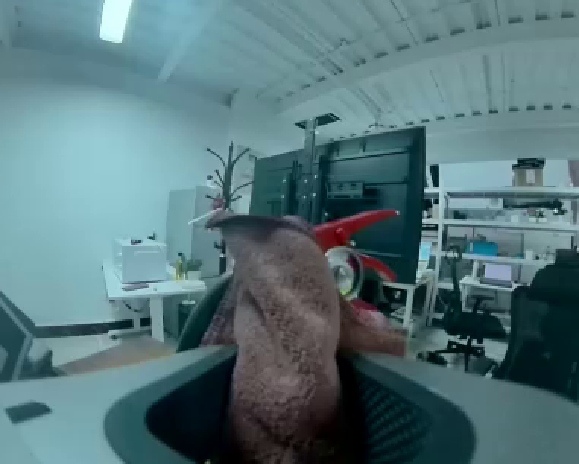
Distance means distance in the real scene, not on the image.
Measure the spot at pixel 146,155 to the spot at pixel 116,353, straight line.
about 2.06 meters

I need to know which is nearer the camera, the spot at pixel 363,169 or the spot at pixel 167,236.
the spot at pixel 363,169

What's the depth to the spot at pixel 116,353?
about 0.60 meters

